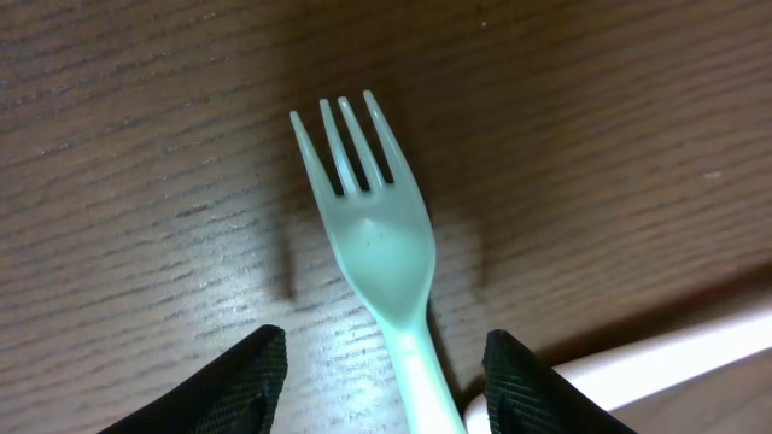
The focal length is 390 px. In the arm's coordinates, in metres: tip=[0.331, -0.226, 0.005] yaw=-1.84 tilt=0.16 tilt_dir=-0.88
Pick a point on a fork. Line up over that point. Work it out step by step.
Fork: pixel (376, 218)
Where the gripper would land: (377, 326)
Error right in the picture ~ 0.000 m
Error up in the picture ~ 0.031 m
Picture right, in the arm's axes = (cos(yaw), sin(yaw)) = (cos(-1.84), sin(-1.84)) = (-0.266, -0.964)
Picture up, in the arm's axes = (-sin(yaw), cos(yaw)) = (0.964, -0.266)
Move = error right * picture right + error up * picture up = 0.000 * (-0.266, -0.964) + 0.031 * (0.964, -0.266) = (0.030, -0.008) m
New position = tip + move = (0.331, -0.226) + (0.030, -0.008) = (0.361, -0.234) m
Length of the move = sqrt(0.030**2 + (-0.008)**2) = 0.031 m
Lined up to begin with (within 0.02 m)? 0.031 >= 0.02, so no
